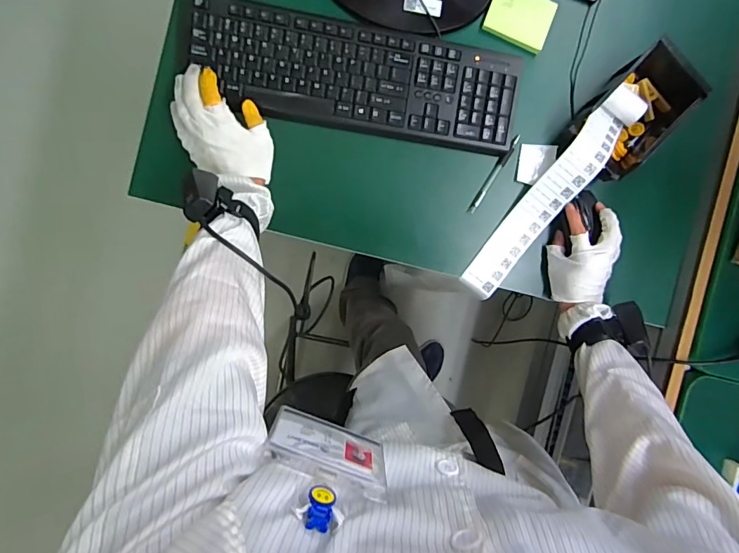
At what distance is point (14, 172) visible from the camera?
1249mm

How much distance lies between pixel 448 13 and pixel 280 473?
0.573 meters

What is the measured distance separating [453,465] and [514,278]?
305 millimetres

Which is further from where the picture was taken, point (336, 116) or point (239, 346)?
point (336, 116)

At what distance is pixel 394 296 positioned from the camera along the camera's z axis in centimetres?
121.9

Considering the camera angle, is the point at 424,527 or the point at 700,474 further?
the point at 700,474

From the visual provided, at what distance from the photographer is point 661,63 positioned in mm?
548

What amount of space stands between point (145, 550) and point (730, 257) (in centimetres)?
66.8

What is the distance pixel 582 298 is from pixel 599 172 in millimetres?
163

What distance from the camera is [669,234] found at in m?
0.599

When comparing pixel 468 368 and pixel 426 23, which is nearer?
pixel 426 23

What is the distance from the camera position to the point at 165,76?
1.828 feet

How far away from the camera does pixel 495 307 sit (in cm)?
117.5

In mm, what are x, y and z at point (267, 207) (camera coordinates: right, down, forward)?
(-116, -81, 532)

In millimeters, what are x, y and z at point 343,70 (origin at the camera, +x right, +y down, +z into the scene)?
(-31, -259, 559)

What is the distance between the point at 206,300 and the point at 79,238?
1.174 metres

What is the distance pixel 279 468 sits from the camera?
1.002 feet

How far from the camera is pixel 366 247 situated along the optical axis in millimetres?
639

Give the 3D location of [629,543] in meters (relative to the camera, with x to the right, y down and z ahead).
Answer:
(0.190, 0.195, 0.319)

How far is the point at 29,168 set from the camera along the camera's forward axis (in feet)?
4.065

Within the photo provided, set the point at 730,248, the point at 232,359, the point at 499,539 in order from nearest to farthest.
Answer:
the point at 499,539 → the point at 232,359 → the point at 730,248

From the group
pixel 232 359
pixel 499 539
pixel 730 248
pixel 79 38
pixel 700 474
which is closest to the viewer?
pixel 499 539

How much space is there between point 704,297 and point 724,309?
28mm
